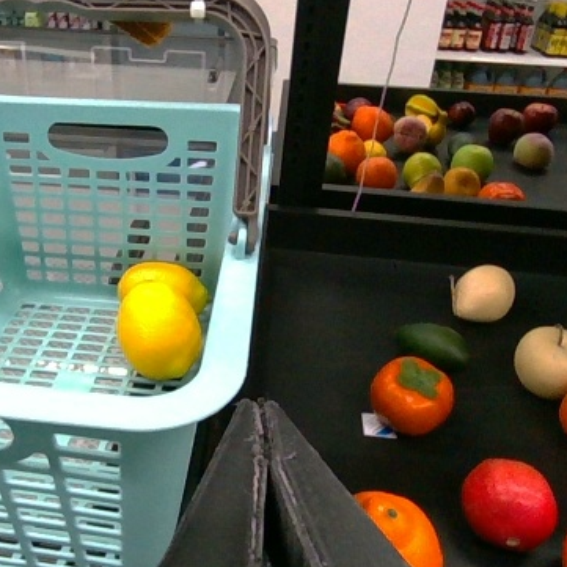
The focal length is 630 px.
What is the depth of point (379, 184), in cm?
117.7
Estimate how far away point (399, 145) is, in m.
1.402
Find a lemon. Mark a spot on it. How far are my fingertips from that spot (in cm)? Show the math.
Where the fingertips would meet: at (252, 421), depth ≈ 10.2 cm
Lemon: at (159, 333), depth ≈ 46.5 cm
Ahead = object depth - fingertip depth = 46.5 - 10.2 = 36.3 cm
Right of the fingertips ≈ -3.8 cm
Down from the fingertips ≈ 1.2 cm
Distance = sqrt(ahead^2 + right^2 + down^2) = sqrt(36.3^2 + (-3.8)^2 + 1.2^2) = 36.5 cm
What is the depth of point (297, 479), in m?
0.079
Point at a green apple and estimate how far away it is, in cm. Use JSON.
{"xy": [424, 164], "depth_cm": 121.8}
